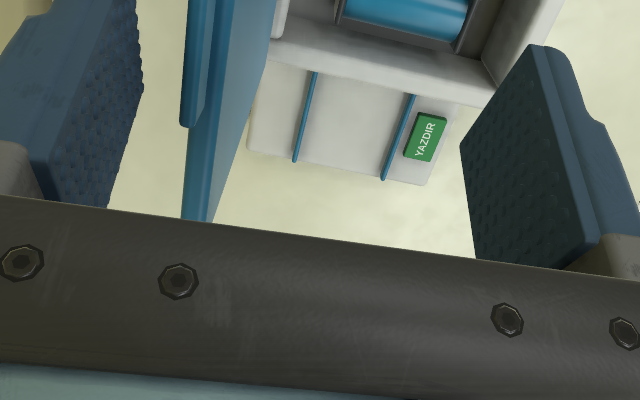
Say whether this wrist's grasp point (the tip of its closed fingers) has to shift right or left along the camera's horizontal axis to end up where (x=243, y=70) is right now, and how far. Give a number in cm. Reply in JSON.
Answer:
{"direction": "left", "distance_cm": 2.7}

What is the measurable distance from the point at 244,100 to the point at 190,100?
8.4 cm

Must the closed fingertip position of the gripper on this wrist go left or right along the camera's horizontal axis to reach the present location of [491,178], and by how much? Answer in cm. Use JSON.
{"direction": "right", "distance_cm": 4.1}

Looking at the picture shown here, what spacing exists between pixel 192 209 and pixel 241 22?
2.17 inches

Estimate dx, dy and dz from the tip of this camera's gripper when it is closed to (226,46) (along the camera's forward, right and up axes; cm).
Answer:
(-0.2, -2.3, 0.5)

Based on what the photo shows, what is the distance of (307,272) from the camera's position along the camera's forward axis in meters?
0.067

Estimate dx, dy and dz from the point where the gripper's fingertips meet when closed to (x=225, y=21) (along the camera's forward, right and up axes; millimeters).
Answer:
(-6, -23, 9)

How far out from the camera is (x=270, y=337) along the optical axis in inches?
2.42

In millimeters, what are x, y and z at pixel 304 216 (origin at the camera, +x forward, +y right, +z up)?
(537, -16, -17)

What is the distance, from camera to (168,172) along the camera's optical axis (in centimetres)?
50.7

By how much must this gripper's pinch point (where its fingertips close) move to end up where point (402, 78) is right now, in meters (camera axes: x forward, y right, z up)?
(0.180, 0.048, 0.039)

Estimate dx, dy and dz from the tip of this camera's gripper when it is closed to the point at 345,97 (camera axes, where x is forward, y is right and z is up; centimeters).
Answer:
(27.5, 1.9, 4.7)

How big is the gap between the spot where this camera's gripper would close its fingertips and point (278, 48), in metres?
0.180

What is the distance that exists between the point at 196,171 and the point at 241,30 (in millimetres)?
41

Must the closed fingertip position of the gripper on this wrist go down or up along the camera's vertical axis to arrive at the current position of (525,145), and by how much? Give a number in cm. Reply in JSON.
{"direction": "down", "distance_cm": 2.1}

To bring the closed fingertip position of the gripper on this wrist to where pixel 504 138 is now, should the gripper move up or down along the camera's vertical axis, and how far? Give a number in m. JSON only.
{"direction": "down", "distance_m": 0.018}

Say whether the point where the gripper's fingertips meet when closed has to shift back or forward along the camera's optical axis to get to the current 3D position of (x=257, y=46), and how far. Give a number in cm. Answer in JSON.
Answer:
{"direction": "forward", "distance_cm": 8.3}

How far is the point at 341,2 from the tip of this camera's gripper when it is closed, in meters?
0.188

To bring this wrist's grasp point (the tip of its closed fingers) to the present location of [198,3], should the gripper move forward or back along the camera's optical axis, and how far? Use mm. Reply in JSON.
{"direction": "back", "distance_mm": 20}

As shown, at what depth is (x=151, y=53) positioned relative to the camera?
0.435m
